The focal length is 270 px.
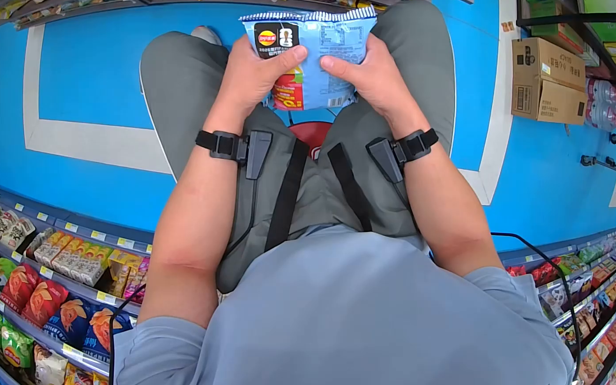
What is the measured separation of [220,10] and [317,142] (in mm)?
626

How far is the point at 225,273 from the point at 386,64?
0.392 metres

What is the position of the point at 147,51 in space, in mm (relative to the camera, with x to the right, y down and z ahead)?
(-256, -216, 331)

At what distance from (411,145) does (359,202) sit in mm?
130

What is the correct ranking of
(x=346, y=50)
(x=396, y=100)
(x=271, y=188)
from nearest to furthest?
(x=346, y=50), (x=396, y=100), (x=271, y=188)

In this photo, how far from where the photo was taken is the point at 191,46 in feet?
1.137

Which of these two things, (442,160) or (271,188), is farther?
(271,188)

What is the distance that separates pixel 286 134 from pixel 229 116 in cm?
18.7

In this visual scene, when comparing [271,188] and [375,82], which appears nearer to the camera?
[375,82]

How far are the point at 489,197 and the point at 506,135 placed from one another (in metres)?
0.336

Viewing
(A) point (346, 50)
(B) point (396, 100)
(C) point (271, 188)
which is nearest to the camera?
(A) point (346, 50)

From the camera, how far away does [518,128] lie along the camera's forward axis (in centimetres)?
105.4

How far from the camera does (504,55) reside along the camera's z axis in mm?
934

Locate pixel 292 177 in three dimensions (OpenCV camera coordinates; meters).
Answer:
(-0.027, -0.027, 0.471)

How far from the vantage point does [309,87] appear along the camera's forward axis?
0.360m

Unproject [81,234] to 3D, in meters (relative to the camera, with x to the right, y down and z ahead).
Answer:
(-1.000, 0.230, 0.883)

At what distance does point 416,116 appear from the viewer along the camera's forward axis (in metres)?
0.341

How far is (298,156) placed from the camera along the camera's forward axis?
497 mm

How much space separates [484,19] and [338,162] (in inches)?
44.14

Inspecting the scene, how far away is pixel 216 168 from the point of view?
339 mm

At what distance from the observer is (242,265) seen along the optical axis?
0.413 meters

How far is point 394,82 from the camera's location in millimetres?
324
